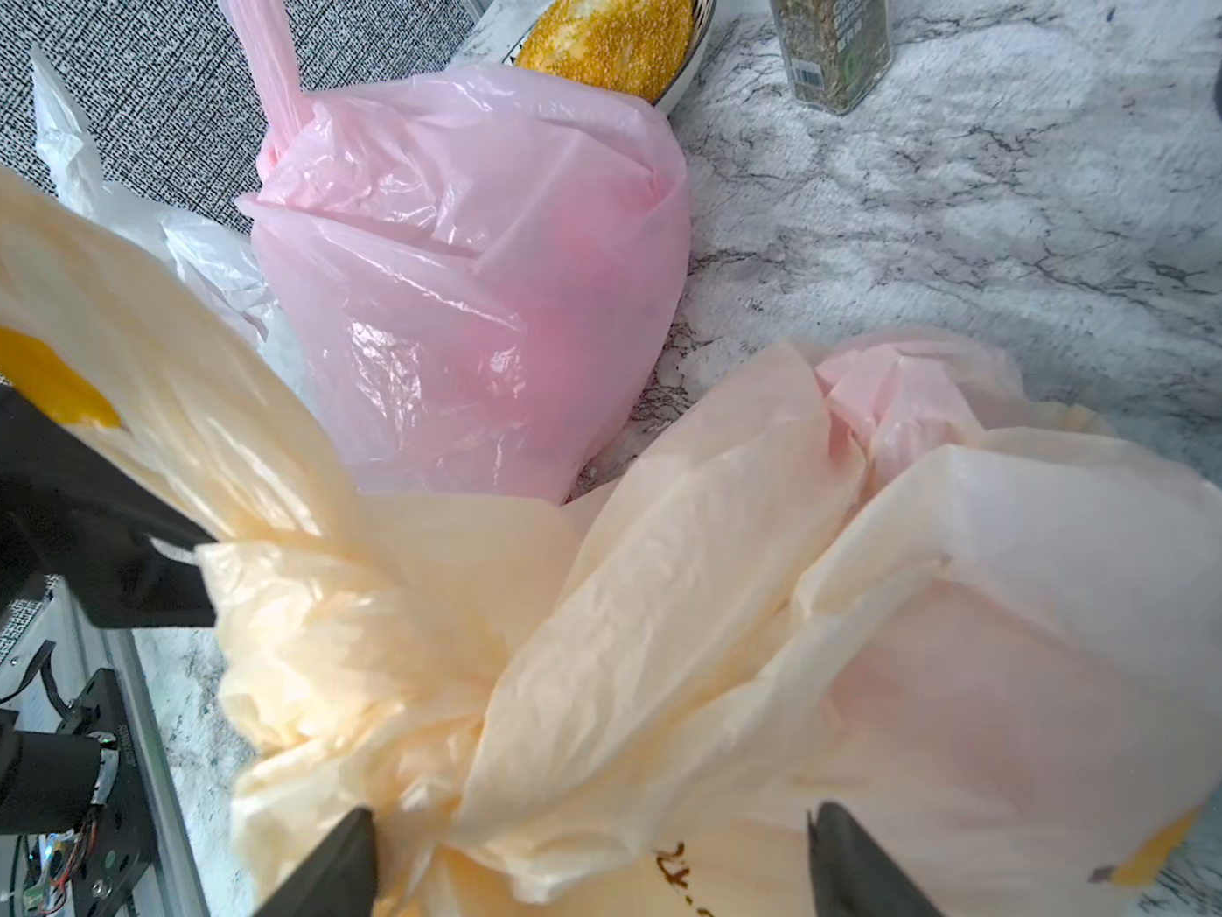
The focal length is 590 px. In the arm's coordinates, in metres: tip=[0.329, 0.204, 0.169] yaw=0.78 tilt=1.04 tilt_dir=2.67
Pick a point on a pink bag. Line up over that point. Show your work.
Pink bag: pixel (469, 209)
Spot straight below the gripper: (798, 851)
Error right in the picture ≈ -0.088 m
Error up in the picture ≈ 0.241 m
Picture right, in the arm's axes = (cos(yaw), sin(yaw)) = (cos(0.78), sin(0.78)) = (0.711, 0.703)
Picture up, in the arm's axes = (-sin(yaw), cos(yaw)) = (-0.703, 0.711)
Move = error right × picture right + error up × picture up = -0.088 × (0.711, 0.703) + 0.241 × (-0.703, 0.711) = (-0.232, 0.109) m
Target = tip + move = (0.329, 0.204) + (-0.232, 0.109) = (0.097, 0.313) m
Length of the move = √((-0.232)² + 0.109²) = 0.256 m
Lined up to begin with (within 0.02 m)? 0.256 ≥ 0.02, so no
